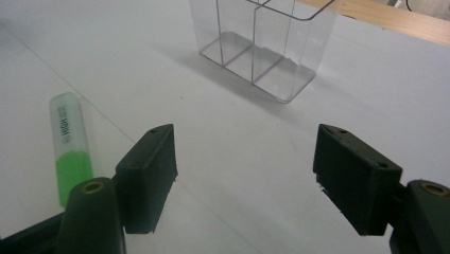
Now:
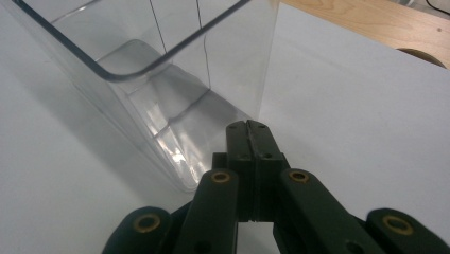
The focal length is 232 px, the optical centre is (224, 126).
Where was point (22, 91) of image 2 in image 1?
[130, 35]
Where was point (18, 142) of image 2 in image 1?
[134, 54]
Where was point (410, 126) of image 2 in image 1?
[328, 42]
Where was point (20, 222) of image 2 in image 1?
[145, 79]
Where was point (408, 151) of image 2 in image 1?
[324, 50]
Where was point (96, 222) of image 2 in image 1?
[179, 78]
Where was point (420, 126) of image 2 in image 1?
[333, 41]
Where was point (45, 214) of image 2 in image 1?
[155, 76]
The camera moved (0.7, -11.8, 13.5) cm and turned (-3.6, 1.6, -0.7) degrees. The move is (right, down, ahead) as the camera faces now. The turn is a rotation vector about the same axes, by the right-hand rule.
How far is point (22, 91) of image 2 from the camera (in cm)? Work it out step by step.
In image 1: (130, 35)
Lens distortion: small
Without the rotation = (130, 35) rotated by (3.6, -1.6, 0.7) degrees = (121, 15)
Shift in x = 121 - 22 = 99 px
Pixels from centre = 121 - 224 = -103 px
Depth = (focal length * move right - pixels from centre * move ahead) / shift = (232 * 0.7 - (-103) * 13.5) / 99 = (162.4 - (-1390.5)) / 99 = 1552.9 / 99 = 15.7 cm
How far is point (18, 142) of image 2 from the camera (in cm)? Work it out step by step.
In image 1: (134, 54)
Lens distortion: small
Without the rotation = (134, 54) rotated by (3.6, -1.6, 0.7) degrees = (125, 36)
Shift in x = 125 - 18 = 107 px
Pixels from centre = 125 - 224 = -99 px
Depth = (focal length * move right - pixels from centre * move ahead) / shift = (232 * 0.7 - (-99) * 13.5) / 107 = (162.4 - (-1336.5)) / 107 = 1498.9 / 107 = 14.0 cm
